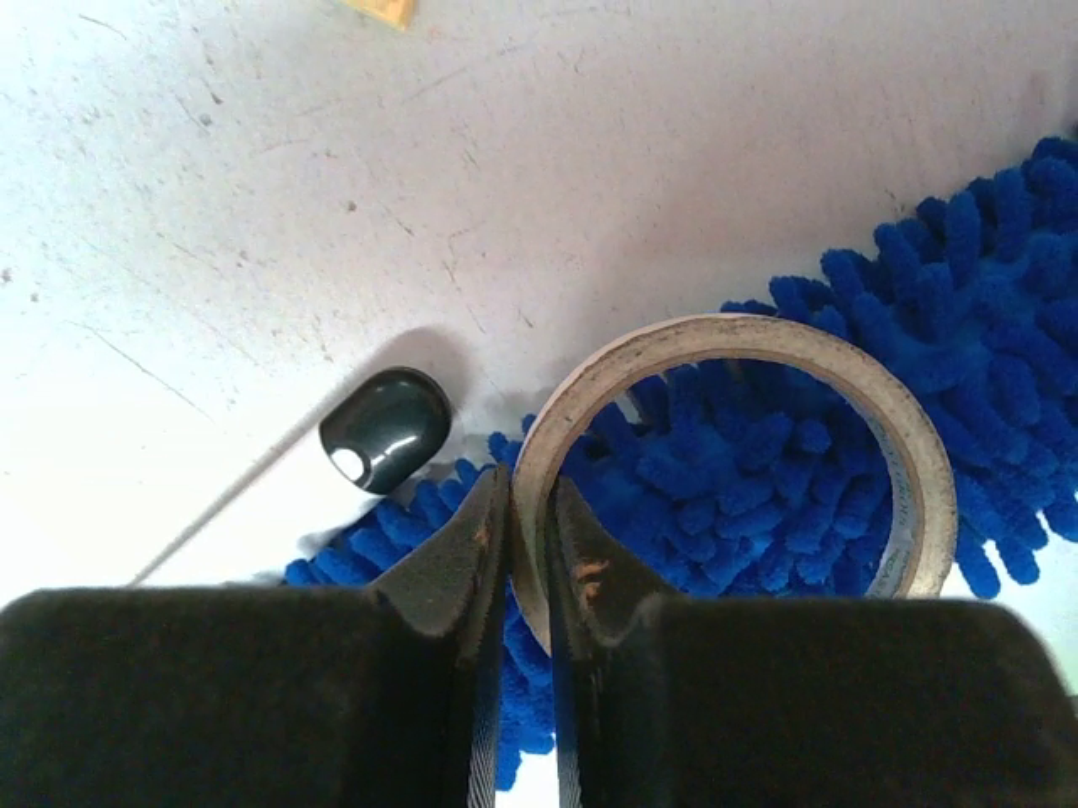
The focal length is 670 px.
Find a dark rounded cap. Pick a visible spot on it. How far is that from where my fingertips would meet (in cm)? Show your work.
Where the fingertips would meet: at (530, 489), depth ~ 14.9 cm
Dark rounded cap: at (394, 421), depth ~ 17.6 cm
Ahead = object depth - fingertip depth = 17.6 - 14.9 = 2.7 cm
Right of the fingertips ~ -3.6 cm
Down from the fingertips ~ -1.5 cm
Distance = sqrt(ahead**2 + right**2 + down**2) = sqrt(2.7**2 + (-3.6)**2 + (-1.5)**2) = 4.7 cm
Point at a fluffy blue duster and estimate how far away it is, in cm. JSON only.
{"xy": [743, 480], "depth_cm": 15.8}
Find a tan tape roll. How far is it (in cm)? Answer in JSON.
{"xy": [918, 554], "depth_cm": 13.4}
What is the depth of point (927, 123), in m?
0.171
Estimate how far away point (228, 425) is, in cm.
19.8
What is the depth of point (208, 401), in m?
0.196
